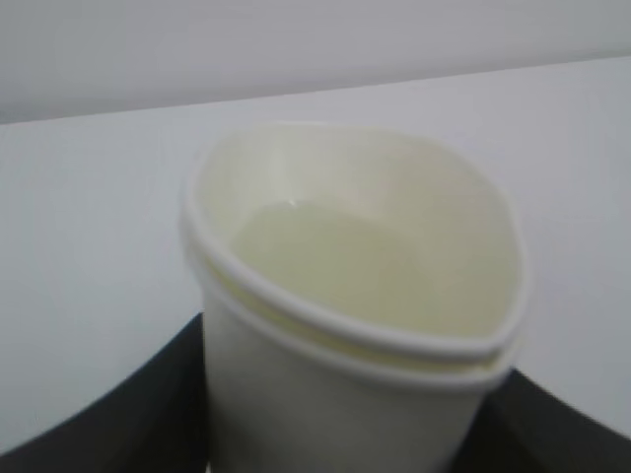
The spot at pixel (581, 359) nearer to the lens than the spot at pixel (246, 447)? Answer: Nope
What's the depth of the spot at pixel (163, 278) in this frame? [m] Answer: 0.208 m
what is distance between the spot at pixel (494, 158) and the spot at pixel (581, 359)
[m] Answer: 0.164 m
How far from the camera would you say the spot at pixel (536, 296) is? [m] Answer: 0.217 m
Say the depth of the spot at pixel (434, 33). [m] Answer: 0.426 m
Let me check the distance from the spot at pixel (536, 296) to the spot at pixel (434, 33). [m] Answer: 0.287 m
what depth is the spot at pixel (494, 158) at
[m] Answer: 0.323 m
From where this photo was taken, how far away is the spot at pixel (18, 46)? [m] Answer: 0.305 m
